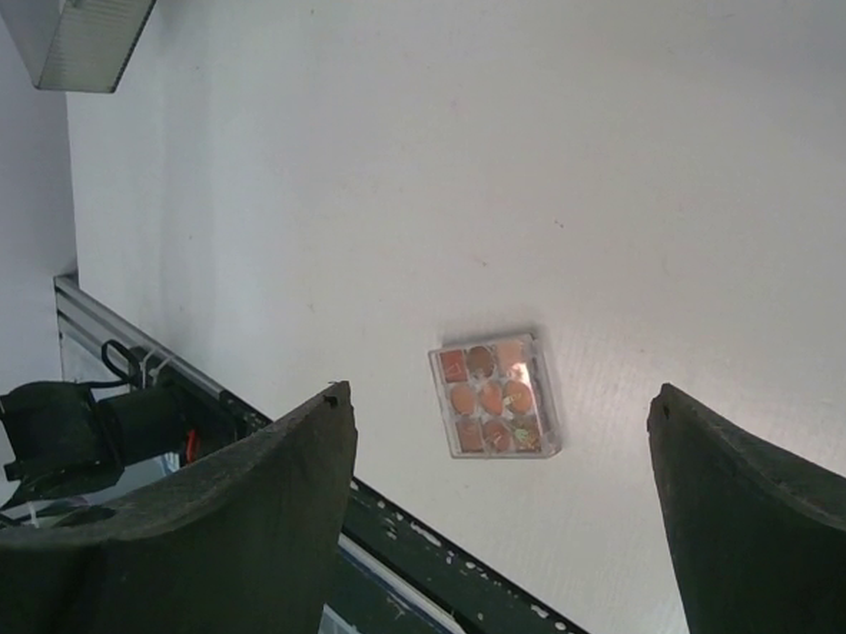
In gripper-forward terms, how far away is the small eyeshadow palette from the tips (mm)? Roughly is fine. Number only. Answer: 95
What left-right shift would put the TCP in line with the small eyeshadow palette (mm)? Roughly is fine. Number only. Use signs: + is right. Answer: -5
